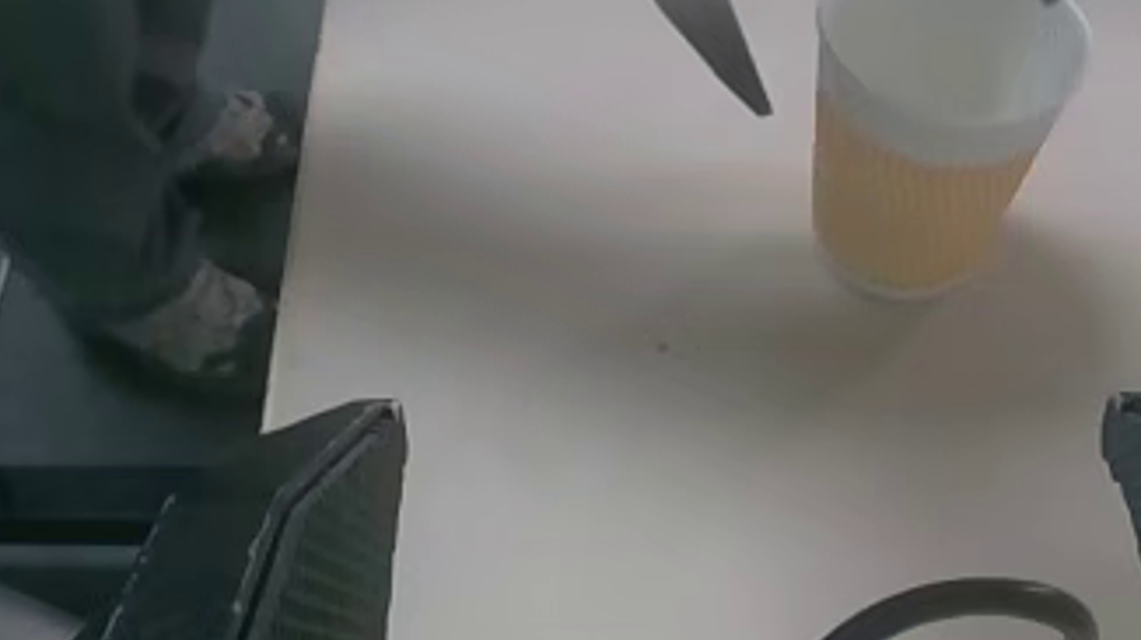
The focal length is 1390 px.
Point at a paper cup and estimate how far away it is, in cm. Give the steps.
Pixel: (943, 61)
Endpoints: (816, 115), (1050, 124)
Apparent size = sqrt((1050 - 816)^2 + (124 - 115)^2) = 234 px
True size: about 6.2 cm
Depth = focal length * true size / apparent size = 1390 * 6.2 / 234 = 36.8 cm
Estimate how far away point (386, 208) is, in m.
0.425
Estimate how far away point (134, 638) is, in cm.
6.9
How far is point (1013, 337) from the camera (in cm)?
40.2
